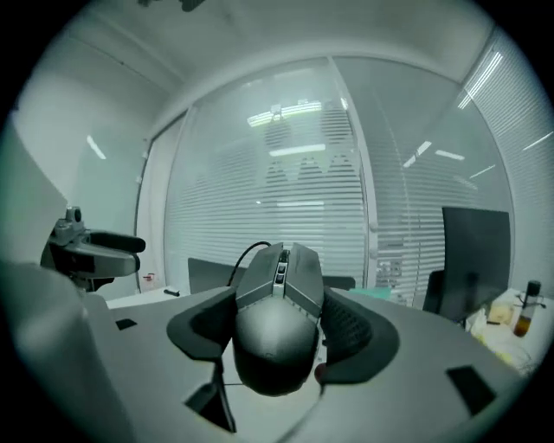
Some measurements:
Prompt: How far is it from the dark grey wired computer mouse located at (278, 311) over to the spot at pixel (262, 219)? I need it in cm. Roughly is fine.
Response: The distance is about 53 centimeters.

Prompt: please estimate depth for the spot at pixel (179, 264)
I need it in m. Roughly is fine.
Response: Approximately 0.77 meters.

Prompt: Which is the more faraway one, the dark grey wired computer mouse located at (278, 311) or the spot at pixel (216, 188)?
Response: The spot at pixel (216, 188) sits farther back.

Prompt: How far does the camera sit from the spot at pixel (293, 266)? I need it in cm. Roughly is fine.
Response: I'd estimate 10 centimeters.

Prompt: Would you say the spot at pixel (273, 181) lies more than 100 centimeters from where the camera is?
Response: Nope

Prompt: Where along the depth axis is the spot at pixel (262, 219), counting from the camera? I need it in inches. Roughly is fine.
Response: 23 inches from the camera.

